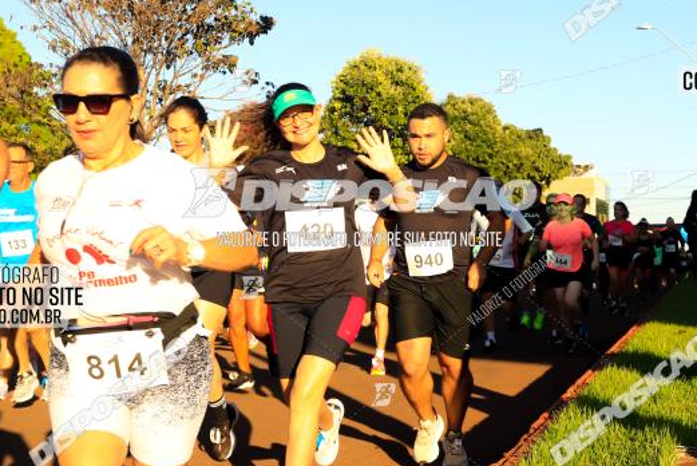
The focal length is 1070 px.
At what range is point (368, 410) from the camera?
30.9ft

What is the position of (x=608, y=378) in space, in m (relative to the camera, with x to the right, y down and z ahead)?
(2.14, 1.20, 8.78)

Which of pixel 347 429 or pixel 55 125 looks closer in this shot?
pixel 347 429

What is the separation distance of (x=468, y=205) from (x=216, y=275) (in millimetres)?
2057

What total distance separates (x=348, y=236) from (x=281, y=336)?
0.69m

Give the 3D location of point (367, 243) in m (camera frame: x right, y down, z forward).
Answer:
(0.22, 0.12, 12.56)

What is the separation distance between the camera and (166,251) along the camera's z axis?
353 centimetres

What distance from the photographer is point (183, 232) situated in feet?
12.7

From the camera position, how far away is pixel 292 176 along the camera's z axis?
20.2 ft

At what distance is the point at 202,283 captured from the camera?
8.12 metres

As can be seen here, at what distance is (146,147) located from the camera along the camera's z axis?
13.1ft

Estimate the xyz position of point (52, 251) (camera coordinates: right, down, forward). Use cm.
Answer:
(-106, 6, 387)

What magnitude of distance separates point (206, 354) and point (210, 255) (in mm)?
421

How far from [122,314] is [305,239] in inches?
96.4

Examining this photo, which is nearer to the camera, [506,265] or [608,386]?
[608,386]

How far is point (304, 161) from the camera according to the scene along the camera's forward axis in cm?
620

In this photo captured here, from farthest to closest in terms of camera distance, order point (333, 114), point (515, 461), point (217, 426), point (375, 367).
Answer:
point (333, 114) → point (375, 367) → point (217, 426) → point (515, 461)

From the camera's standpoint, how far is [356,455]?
7.42 m

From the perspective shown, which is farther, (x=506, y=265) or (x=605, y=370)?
(x=506, y=265)

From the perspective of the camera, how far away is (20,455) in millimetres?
7389

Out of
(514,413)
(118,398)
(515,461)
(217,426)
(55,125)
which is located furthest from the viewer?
(55,125)

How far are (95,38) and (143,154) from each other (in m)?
24.4

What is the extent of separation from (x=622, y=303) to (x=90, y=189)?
17.0 metres
